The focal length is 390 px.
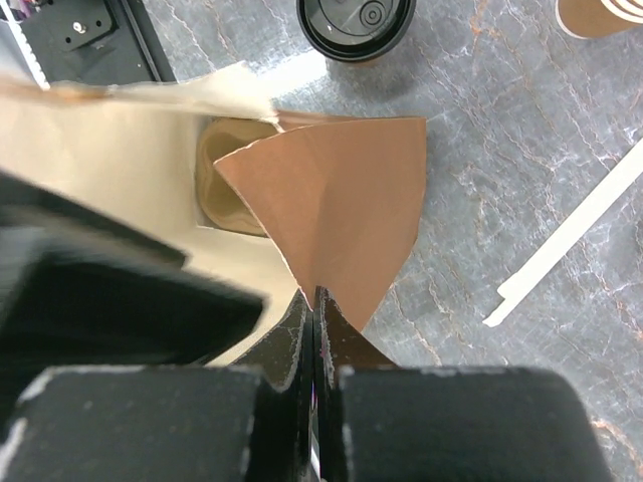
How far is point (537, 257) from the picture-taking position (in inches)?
15.93

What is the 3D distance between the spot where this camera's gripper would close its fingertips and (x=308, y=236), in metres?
0.023

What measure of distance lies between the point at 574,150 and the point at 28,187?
0.433 m

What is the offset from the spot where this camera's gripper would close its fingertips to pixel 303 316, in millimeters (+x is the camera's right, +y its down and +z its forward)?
(-2, 0, -38)

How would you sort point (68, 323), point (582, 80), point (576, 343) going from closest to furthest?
1. point (68, 323)
2. point (582, 80)
3. point (576, 343)

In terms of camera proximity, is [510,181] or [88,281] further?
[510,181]

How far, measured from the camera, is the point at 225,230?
41.3 centimetres

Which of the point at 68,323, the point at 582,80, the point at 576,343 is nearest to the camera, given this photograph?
the point at 68,323

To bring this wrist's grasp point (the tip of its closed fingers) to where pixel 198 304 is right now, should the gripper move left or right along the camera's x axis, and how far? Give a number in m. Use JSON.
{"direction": "left", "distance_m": 0.032}

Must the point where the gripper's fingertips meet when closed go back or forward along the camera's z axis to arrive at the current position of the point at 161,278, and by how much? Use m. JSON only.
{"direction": "back", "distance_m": 0.049}

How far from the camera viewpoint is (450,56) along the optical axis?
0.377m

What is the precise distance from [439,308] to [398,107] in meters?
0.219

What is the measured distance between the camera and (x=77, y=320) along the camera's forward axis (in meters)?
0.088

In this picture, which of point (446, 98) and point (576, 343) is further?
point (576, 343)

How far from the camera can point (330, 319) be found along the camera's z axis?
0.109 meters

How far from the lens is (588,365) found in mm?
425

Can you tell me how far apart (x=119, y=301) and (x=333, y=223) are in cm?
9.3

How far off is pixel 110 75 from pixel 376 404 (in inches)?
19.53

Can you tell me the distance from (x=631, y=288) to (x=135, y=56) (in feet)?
1.888

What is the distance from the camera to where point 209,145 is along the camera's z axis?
14.82 inches

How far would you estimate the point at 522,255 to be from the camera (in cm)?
40.8

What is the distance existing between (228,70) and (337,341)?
388 mm

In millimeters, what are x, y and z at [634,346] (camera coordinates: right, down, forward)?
(335, 112, 413)

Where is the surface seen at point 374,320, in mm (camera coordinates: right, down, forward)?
(62, 90, 447)

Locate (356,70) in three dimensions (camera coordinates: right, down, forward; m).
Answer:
(0.037, -0.171, 0.391)

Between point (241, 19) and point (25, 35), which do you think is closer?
point (241, 19)

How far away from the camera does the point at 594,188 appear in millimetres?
385
